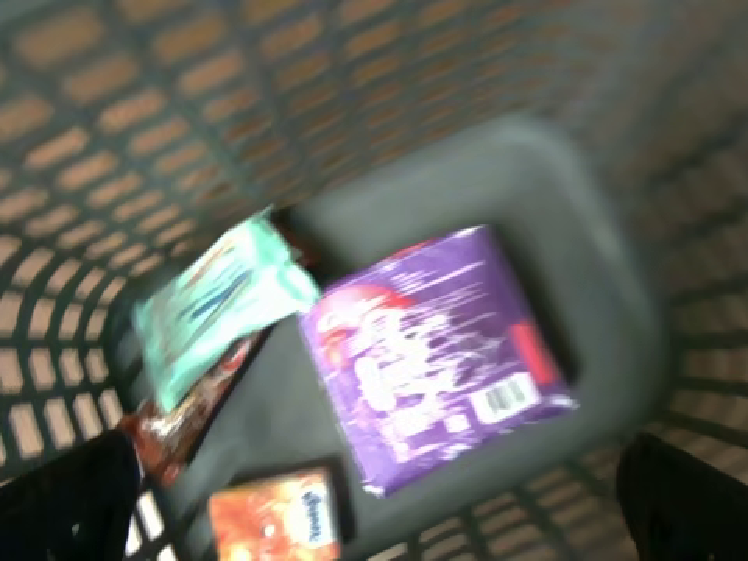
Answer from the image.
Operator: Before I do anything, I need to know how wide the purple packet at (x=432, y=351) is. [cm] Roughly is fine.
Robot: 12 centimetres.
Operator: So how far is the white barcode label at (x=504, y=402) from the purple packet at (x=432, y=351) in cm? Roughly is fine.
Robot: 5 centimetres.
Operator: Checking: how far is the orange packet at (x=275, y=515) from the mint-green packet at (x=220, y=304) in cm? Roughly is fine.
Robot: 13 centimetres.
